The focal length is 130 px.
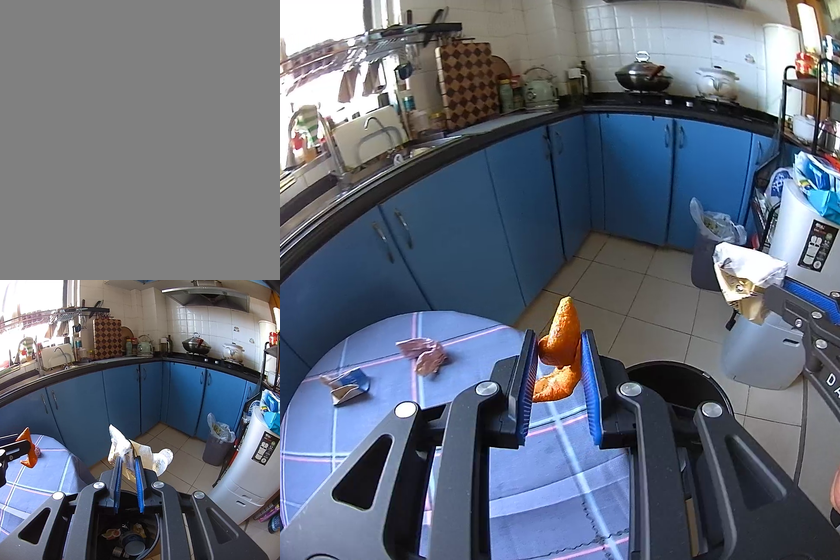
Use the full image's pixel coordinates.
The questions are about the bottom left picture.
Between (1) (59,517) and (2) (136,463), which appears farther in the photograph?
(2) (136,463)

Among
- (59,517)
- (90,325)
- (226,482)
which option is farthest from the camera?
(90,325)

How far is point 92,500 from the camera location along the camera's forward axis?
5.8cm

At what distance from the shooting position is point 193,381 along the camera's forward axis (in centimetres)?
110.4

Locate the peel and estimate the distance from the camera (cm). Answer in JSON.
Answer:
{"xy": [31, 458], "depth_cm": 12.7}

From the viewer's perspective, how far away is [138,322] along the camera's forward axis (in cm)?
140.9

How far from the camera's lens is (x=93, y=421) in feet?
2.849

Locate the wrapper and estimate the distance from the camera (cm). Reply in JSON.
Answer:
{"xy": [128, 452], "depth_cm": 11.3}

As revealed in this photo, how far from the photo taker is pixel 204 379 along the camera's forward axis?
3.343 ft

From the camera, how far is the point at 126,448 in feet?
0.371

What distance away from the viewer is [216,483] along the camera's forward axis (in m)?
0.790

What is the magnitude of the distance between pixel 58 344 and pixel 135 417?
3.369ft

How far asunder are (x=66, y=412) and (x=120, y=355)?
2.937ft

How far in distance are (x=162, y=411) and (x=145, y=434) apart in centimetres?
34.1

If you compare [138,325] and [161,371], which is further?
[138,325]

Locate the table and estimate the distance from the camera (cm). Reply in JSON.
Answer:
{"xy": [31, 486], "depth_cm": 22.2}

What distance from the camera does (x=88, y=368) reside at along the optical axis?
713mm

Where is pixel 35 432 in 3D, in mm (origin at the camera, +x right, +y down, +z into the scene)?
(-573, 66, 566)

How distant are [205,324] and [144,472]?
179.3cm

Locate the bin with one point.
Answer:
(157, 525)

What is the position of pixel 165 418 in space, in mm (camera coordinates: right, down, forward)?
(295, -22, 1514)
